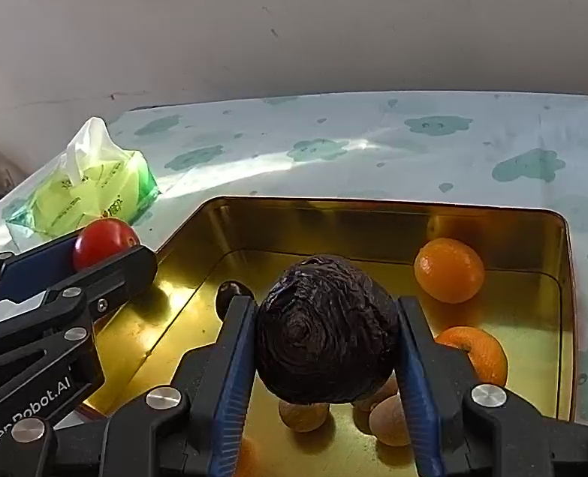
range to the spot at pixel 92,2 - 86.5 centimetres.
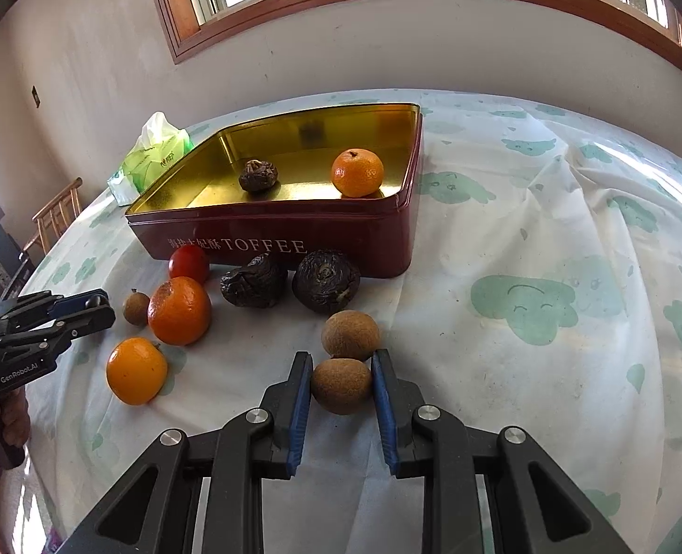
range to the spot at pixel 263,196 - 25.1 centimetres.
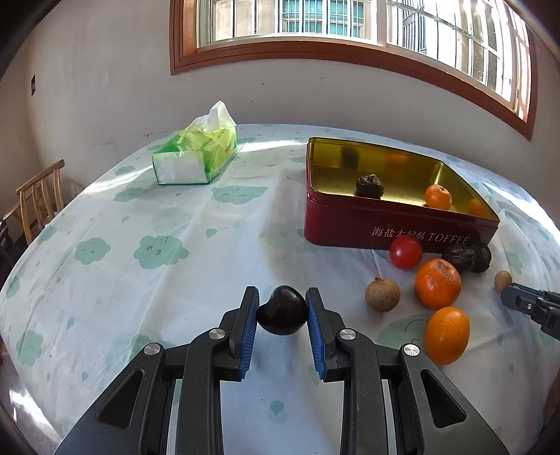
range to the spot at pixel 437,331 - 9.9 centimetres.
